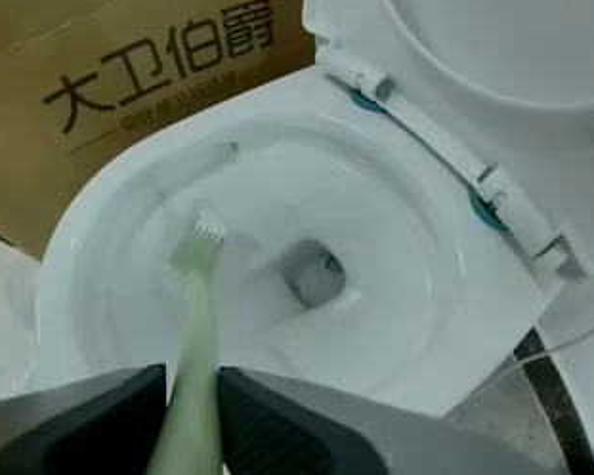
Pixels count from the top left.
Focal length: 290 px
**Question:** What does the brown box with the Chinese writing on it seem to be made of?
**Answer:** Cardboard

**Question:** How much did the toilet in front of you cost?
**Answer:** I can't tell the toilet's price from this photo.

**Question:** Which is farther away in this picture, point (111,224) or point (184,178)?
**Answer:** point (184,178)

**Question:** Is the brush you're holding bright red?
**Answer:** No, it's pale green.

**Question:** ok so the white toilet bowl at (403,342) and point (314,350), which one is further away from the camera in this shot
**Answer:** point (314,350)

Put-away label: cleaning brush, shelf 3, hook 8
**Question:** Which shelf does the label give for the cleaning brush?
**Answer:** Shelf 3

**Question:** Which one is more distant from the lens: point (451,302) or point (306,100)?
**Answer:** point (306,100)

